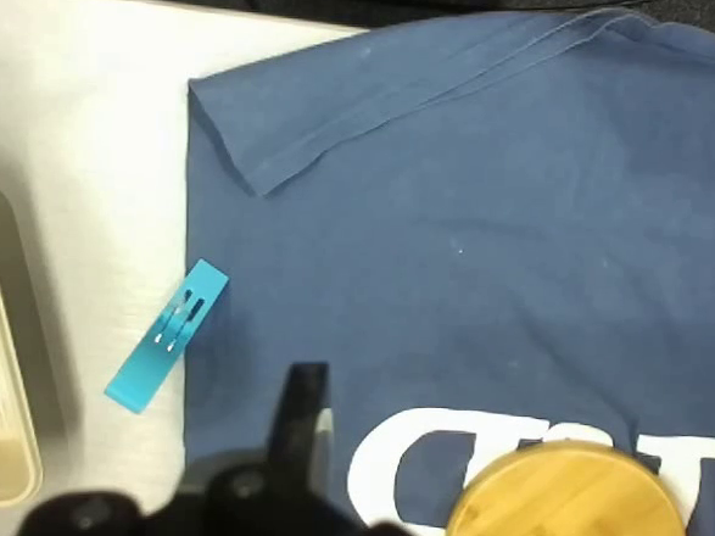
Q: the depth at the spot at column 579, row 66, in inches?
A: 20.0 inches
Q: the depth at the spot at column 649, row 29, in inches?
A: 19.9 inches
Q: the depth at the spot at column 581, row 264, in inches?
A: 21.4 inches
